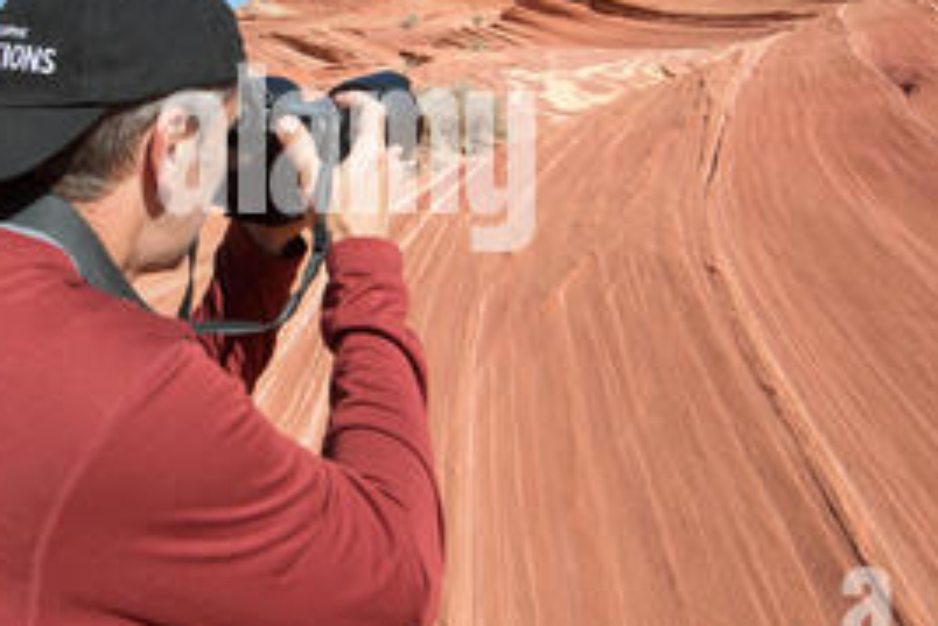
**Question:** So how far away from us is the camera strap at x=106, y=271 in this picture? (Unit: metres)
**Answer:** 0.599

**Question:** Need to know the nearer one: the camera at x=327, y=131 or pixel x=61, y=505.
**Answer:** pixel x=61, y=505

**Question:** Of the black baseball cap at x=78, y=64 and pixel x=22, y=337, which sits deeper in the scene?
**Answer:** black baseball cap at x=78, y=64

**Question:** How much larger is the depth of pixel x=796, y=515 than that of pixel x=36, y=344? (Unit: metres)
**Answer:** 0.343

